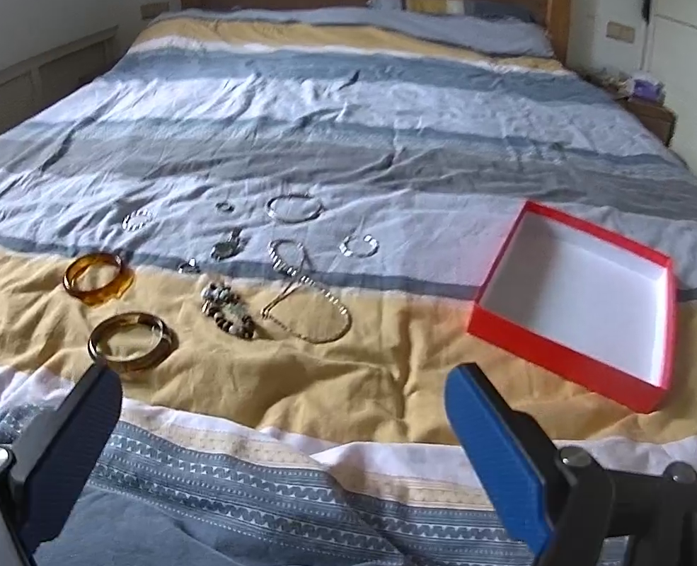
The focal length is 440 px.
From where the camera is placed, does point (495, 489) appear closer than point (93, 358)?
Yes

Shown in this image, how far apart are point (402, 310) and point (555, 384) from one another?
161 millimetres

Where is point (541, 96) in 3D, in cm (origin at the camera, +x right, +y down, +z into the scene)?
(55.2, -49.2, 104.0)

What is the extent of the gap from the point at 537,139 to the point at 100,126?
91.1cm

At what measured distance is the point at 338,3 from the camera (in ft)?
5.44

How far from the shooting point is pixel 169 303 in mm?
401

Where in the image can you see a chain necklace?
(314, 310)

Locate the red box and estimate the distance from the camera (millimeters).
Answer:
(576, 303), 424 millimeters

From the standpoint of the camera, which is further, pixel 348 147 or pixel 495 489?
pixel 348 147

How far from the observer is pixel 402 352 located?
377 mm

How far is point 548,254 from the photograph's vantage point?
48.1 cm

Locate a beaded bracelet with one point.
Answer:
[229,310]

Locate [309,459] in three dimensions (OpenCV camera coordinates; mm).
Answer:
(-22, 113, 262)

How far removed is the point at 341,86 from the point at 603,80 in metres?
1.51

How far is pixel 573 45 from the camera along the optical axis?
168.7cm

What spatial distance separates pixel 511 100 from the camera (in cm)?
97.5

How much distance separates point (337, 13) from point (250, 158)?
3.916 feet

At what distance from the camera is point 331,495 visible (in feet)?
0.77

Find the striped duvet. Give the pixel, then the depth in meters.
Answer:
(360, 102), 0.899 meters

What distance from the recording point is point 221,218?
0.52 meters

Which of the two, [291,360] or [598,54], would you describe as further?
[598,54]
